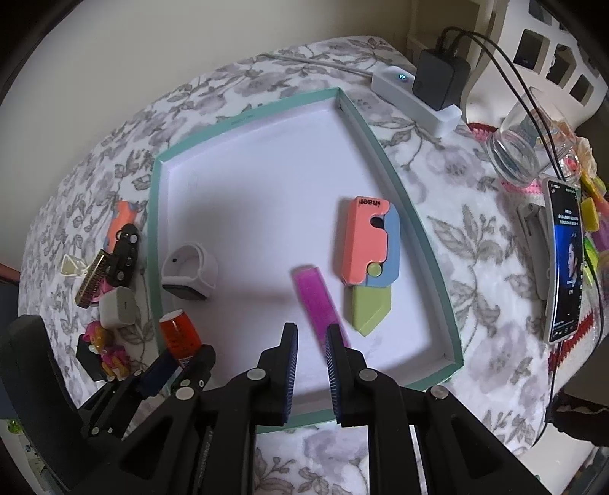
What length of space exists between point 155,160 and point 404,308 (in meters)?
0.31

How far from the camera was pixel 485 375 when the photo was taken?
14.8 centimetres

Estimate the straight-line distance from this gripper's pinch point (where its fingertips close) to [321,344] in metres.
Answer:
0.05

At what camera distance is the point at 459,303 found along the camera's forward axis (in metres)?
0.17

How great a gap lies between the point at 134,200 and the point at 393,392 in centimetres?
34.9

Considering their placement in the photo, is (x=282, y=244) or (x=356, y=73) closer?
(x=282, y=244)

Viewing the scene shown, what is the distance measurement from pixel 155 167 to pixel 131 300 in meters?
0.16

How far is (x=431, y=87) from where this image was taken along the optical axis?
0.16 metres

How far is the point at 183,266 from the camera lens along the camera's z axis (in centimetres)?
20.6

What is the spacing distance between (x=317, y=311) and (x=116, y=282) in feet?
0.72

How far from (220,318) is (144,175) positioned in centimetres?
24.5

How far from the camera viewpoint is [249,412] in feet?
0.20

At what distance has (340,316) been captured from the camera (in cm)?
17.8

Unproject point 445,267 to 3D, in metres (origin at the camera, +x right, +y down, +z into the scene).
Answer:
(0.117, -0.001, 0.177)

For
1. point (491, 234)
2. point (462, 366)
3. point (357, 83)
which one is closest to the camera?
point (462, 366)

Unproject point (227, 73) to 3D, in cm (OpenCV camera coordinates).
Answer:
(-14.2, -34.2, 28.7)

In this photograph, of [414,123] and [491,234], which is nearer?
[491,234]

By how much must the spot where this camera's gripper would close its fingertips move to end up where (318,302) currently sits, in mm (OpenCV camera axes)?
(6, -11, 45)

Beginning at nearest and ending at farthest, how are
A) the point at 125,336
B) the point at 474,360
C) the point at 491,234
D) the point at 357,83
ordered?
1. the point at 474,360
2. the point at 491,234
3. the point at 125,336
4. the point at 357,83

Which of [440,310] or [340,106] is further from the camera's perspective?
[340,106]

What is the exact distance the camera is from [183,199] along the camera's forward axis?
227mm

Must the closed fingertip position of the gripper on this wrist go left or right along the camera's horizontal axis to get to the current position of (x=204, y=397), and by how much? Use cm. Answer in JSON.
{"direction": "left", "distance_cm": 3.8}

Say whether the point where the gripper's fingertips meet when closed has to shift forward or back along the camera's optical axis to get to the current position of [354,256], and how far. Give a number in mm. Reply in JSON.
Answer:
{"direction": "forward", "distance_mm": 36}

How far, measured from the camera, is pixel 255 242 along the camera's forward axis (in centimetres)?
20.1

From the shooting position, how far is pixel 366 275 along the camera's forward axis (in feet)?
0.54

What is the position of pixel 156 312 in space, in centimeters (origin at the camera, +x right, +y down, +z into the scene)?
(-13.6, 3.9, 17.5)

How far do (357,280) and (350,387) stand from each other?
0.10 metres
